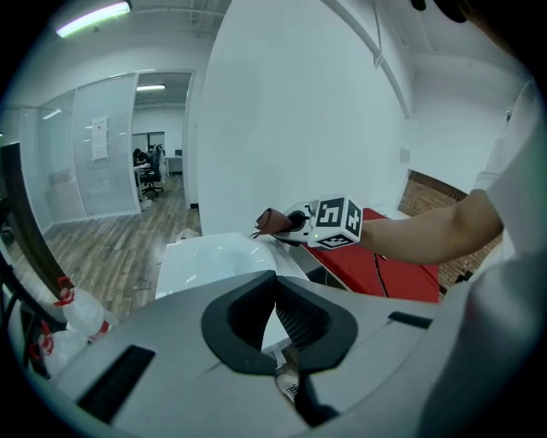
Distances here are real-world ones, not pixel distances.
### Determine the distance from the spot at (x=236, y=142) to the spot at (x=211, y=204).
244 mm

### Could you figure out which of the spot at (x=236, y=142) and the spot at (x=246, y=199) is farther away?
The spot at (x=246, y=199)

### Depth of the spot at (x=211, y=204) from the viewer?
459 mm

